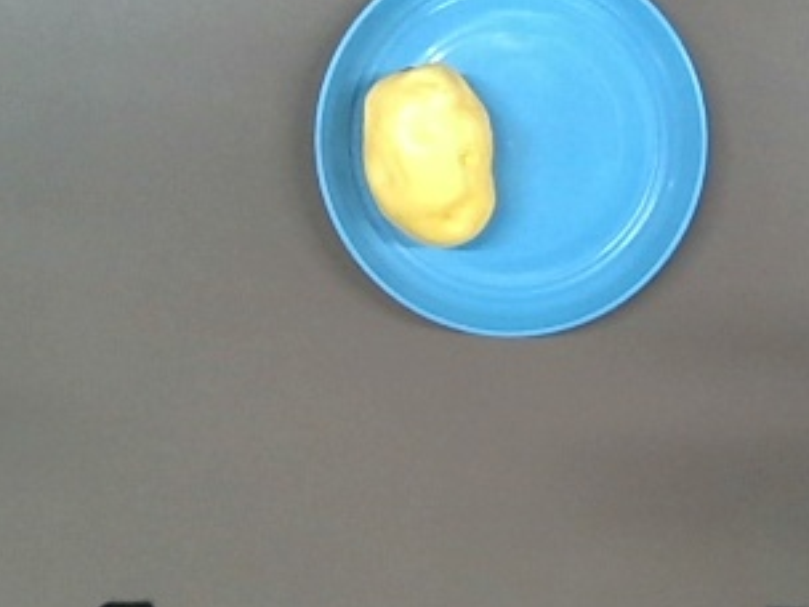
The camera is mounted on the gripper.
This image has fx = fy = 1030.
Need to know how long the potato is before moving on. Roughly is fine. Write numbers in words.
Nine centimetres.
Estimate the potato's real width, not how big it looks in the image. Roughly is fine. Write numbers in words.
Six centimetres.
